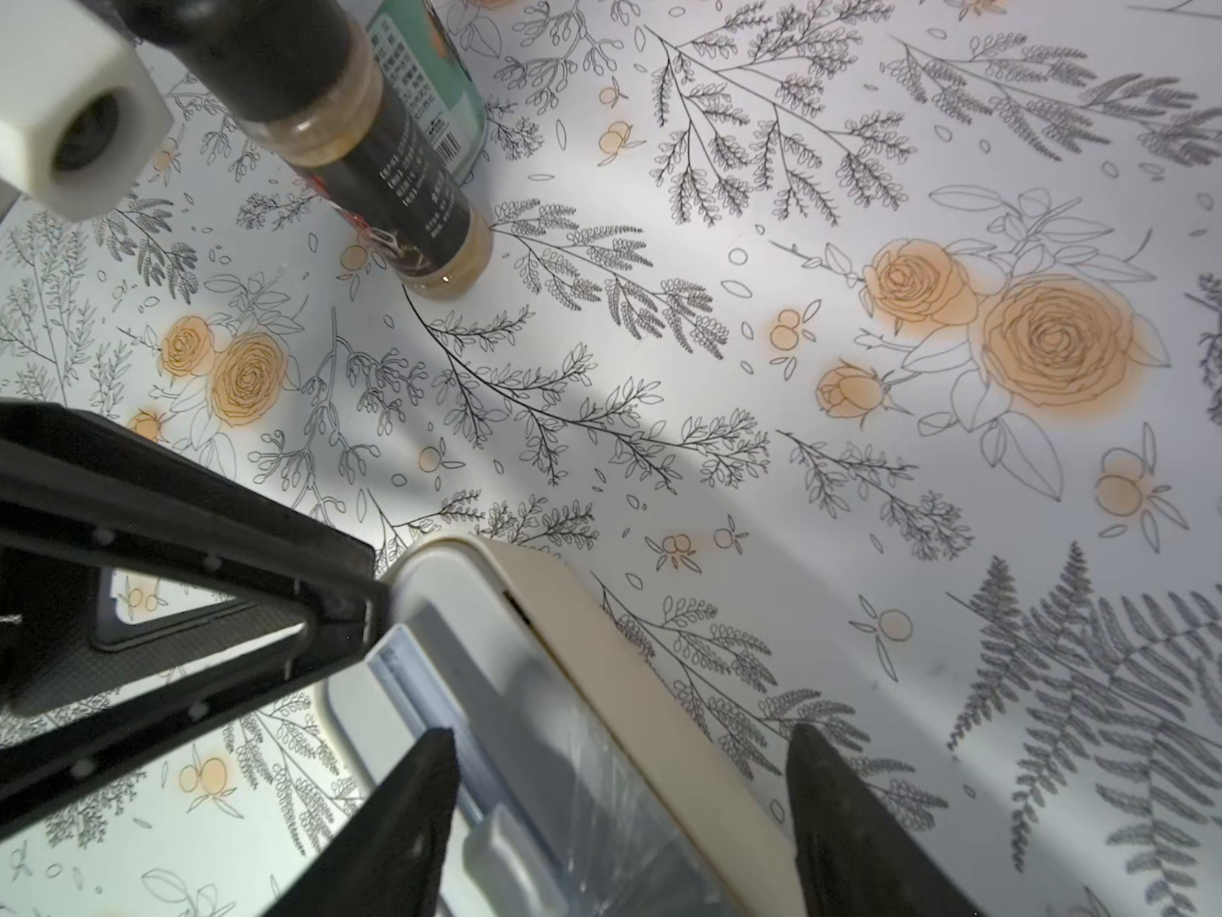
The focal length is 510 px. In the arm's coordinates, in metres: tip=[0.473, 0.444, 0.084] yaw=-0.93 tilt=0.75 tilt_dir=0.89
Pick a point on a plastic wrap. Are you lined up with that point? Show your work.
Plastic wrap: at (598, 807)
Where the gripper would land if lowered vertically: (619, 750)
Gap right in the picture ≈ -0.004 m
Gap up in the picture ≈ -0.010 m
Picture right, in the arm's axes = (cos(yaw), sin(yaw)) = (cos(-0.93), sin(-0.93)) = (0.598, -0.802)
Picture up, in the arm's axes = (-sin(yaw), cos(yaw)) = (0.802, 0.598)
Move = gap right × picture right + gap up × picture up = -0.004 × (0.598, -0.802) + (-0.010) × (0.802, 0.598) = (-0.010, -0.003) m
New position = tip + move = (0.473, 0.444) + (-0.010, -0.003) = (0.463, 0.441) m
Distance to move = √((-0.010)² + (-0.003)²) = 0.010 m
Lined up (within 0.02 m)? 0.010 < 0.02, so yes
